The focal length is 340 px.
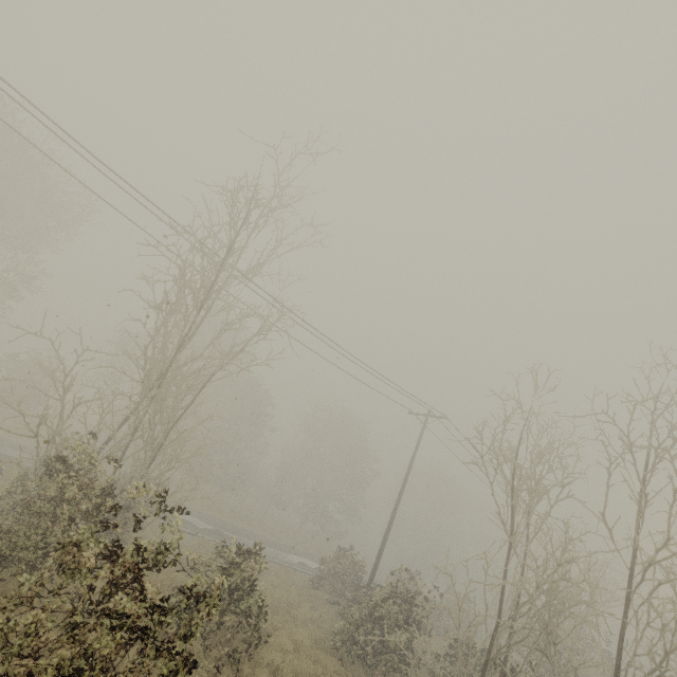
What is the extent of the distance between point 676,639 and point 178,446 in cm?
2424

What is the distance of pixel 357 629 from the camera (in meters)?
13.7

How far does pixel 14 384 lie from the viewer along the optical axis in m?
26.6

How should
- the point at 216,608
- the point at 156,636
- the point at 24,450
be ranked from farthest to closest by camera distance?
the point at 24,450 > the point at 156,636 > the point at 216,608

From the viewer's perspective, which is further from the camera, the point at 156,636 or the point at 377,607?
the point at 377,607

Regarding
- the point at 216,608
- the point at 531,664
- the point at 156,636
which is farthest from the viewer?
the point at 531,664

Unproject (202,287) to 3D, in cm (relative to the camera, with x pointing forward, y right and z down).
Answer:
(1236, -496, -187)

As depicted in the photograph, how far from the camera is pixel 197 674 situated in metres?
8.26

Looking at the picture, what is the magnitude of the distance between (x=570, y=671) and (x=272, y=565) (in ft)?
58.9

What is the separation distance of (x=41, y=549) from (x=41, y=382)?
24766 mm

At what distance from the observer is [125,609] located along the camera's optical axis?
14.6 feet

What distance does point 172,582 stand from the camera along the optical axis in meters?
12.3

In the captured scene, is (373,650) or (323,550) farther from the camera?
(323,550)

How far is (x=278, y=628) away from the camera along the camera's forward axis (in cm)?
1321

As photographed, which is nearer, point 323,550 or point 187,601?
point 187,601

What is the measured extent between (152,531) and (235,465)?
18307mm

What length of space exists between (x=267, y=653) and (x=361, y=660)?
4.22 meters
